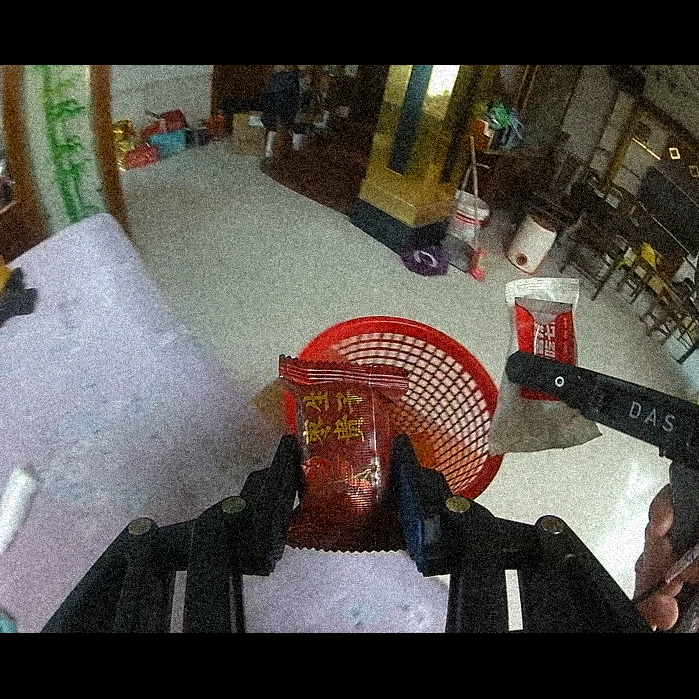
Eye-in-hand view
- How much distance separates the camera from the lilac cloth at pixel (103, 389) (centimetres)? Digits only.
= 25.6
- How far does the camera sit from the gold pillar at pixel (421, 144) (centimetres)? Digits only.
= 143.9
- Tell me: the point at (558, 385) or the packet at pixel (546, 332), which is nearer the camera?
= point at (558, 385)
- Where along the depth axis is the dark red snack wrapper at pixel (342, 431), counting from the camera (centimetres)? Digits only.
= 10.3
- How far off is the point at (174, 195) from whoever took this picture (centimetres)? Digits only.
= 213.8
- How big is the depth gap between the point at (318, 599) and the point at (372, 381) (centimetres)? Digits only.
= 5.8
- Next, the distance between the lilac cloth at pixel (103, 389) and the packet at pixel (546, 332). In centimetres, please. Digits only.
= 38.4
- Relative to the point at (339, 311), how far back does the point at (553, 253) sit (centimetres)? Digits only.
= 104.4
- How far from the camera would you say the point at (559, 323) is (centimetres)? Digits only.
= 16.2
